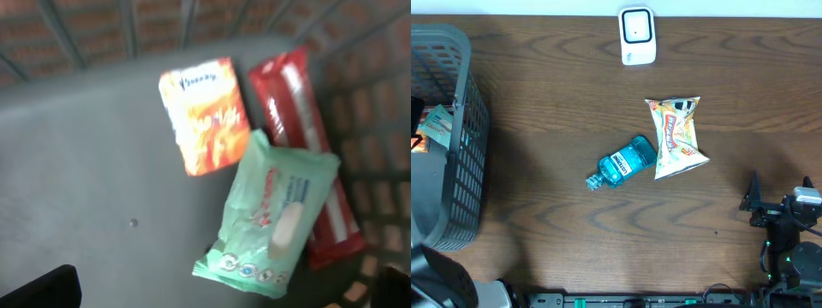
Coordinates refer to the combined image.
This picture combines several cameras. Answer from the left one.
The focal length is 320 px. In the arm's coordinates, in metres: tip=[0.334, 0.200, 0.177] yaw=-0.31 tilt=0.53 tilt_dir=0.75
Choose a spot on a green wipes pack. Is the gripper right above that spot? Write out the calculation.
Green wipes pack: pixel (275, 216)
Spot straight below the gripper: (167, 216)
Gap right in the picture: about 0.075 m
Gap up in the picture: about 0.003 m
Picture right, in the arm's axes = (cos(yaw), sin(yaw)) = (cos(-0.31), sin(-0.31)) = (0.952, -0.305)
Picture up, in the arm's axes = (-sin(yaw), cos(yaw)) = (0.305, 0.952)
Move = gap right * picture right + gap up * picture up = 0.075 * (0.952, -0.305) + 0.003 * (0.305, 0.952) = (0.072, -0.020) m
New position = tip + move = (0.334, 0.200) + (0.072, -0.020) = (0.406, 0.180) m
Length of the move = sqrt(0.072^2 + (-0.020)^2) = 0.075 m
Lined up (within 0.02 m)? 0.075 >= 0.02, so no
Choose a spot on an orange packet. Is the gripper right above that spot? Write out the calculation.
Orange packet: pixel (203, 114)
Spot straight below the gripper: (167, 216)
Gap right in the picture: about 0.020 m
Gap up in the picture: about 0.075 m
Picture right, in the arm's axes = (cos(yaw), sin(yaw)) = (cos(-0.31), sin(-0.31)) = (0.952, -0.305)
Picture up, in the arm's axes = (-sin(yaw), cos(yaw)) = (0.305, 0.952)
Move = gap right * picture right + gap up * picture up = 0.020 * (0.952, -0.305) + 0.075 * (0.305, 0.952) = (0.042, 0.065) m
New position = tip + move = (0.334, 0.200) + (0.042, 0.065) = (0.376, 0.265) m
Length of the move = sqrt(0.042^2 + 0.065^2) = 0.077 m
Lined up (within 0.02 m)? 0.077 >= 0.02, so no
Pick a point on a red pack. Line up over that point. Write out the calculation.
Red pack: pixel (295, 85)
Spot straight below the gripper: (167, 216)
Gap right in the picture: about 0.098 m
Gap up in the picture: about 0.105 m
Picture right, in the arm's axes = (cos(yaw), sin(yaw)) = (cos(-0.31), sin(-0.31)) = (0.952, -0.305)
Picture up, in the arm's axes = (-sin(yaw), cos(yaw)) = (0.305, 0.952)
Move = gap right * picture right + gap up * picture up = 0.098 * (0.952, -0.305) + 0.105 * (0.305, 0.952) = (0.125, 0.070) m
New position = tip + move = (0.334, 0.200) + (0.125, 0.070) = (0.459, 0.270) m
Length of the move = sqrt(0.125^2 + 0.070^2) = 0.143 m
Already lined up (within 0.02 m)? 0.143 >= 0.02, so no
